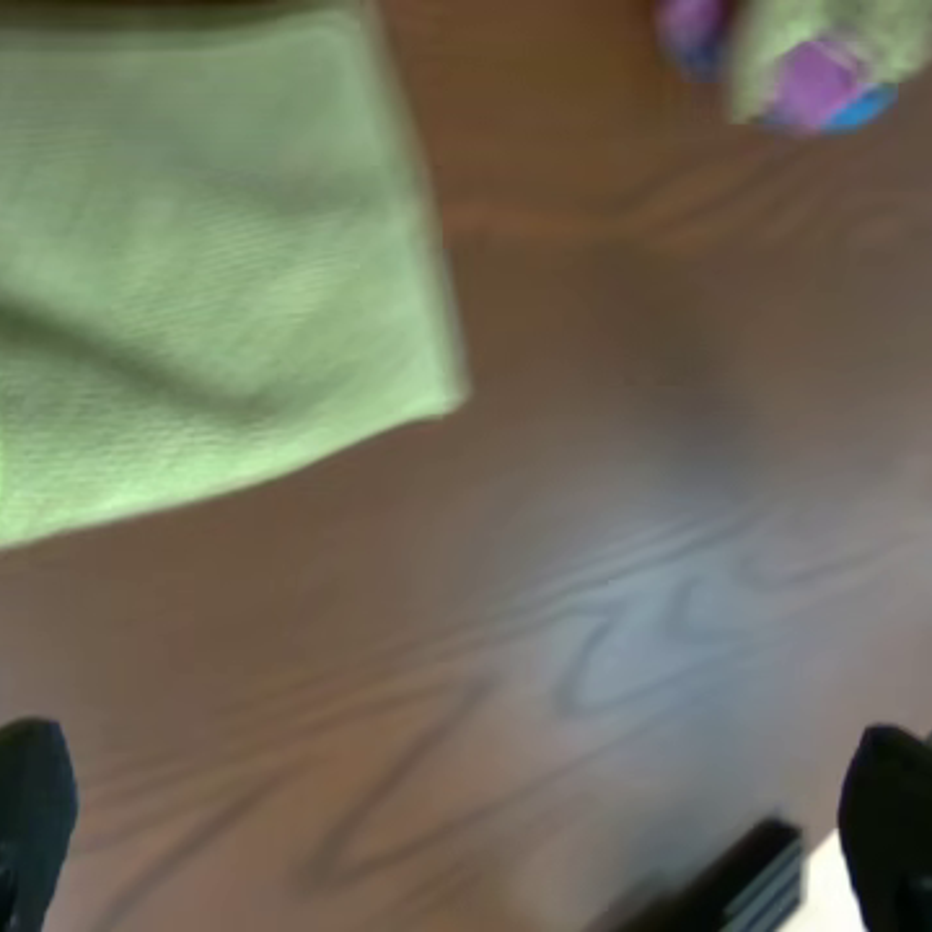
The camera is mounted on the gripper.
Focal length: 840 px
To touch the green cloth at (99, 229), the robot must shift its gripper 0.082 metres left, 0.036 metres up and 0.131 metres forward.
